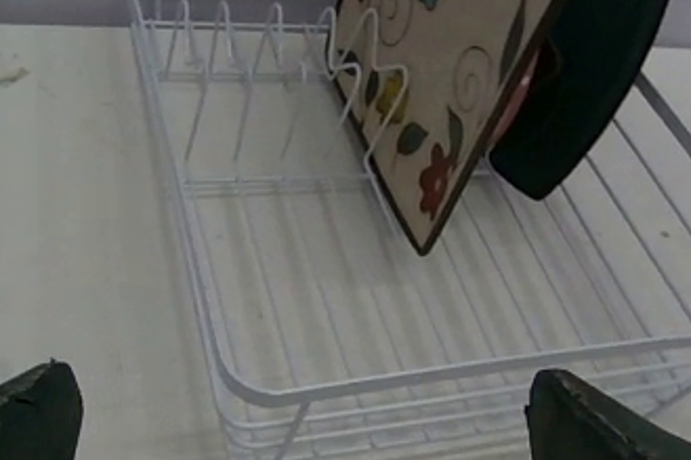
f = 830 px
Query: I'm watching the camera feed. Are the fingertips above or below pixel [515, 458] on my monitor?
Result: Above
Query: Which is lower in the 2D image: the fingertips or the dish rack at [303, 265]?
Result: The fingertips
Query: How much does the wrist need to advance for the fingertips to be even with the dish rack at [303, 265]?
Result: About 249 mm
